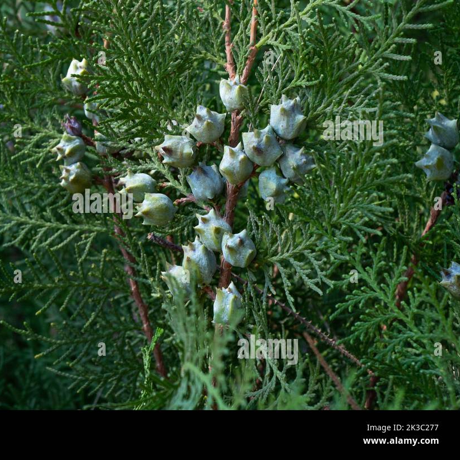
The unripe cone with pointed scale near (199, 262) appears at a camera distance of 42 centimetres.
